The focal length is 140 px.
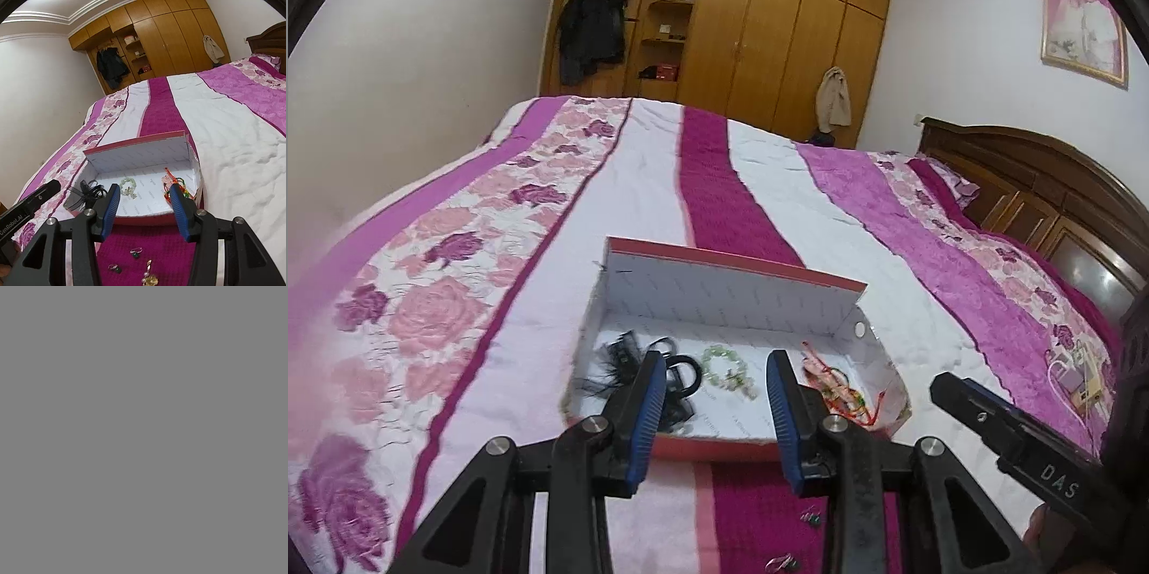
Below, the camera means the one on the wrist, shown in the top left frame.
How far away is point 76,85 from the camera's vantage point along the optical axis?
88.73 inches

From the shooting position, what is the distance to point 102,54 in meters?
2.568

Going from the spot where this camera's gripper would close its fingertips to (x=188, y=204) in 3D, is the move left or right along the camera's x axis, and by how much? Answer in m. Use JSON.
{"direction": "right", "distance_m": 0.029}

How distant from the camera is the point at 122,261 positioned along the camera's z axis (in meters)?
0.145

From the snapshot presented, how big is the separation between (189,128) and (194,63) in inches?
91.03

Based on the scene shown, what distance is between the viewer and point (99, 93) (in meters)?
2.965

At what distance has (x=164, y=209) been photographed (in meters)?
0.212

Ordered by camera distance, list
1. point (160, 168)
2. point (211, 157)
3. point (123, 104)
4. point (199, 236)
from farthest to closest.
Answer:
point (123, 104) → point (160, 168) → point (211, 157) → point (199, 236)

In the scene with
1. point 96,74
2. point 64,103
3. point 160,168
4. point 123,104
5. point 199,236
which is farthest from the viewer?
point 96,74

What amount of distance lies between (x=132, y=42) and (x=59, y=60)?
1467 mm

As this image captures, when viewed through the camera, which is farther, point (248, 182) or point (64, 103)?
point (64, 103)

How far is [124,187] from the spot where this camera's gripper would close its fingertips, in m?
0.181

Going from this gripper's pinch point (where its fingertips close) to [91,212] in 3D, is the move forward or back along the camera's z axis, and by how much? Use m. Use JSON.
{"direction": "back", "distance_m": 0.054}

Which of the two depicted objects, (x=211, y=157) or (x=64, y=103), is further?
(x=64, y=103)

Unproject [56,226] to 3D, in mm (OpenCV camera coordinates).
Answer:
(-52, 49, 57)

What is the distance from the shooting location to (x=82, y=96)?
2381mm

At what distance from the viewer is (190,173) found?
0.860 feet

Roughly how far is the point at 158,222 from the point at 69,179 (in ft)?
1.175

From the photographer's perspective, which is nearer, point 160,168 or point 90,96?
point 160,168

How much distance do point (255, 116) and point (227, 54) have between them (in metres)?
2.482

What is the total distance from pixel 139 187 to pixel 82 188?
127 mm

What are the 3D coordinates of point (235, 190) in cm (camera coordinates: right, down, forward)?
(15.7, 7.8, 17.9)

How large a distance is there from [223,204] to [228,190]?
0.028 metres

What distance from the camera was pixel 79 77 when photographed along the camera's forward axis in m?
2.344

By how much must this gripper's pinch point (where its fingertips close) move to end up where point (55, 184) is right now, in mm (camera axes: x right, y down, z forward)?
(-119, 7, 18)

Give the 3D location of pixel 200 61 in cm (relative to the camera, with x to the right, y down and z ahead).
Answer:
(104.3, -153.6, 199.7)

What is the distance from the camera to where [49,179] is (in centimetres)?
47.1
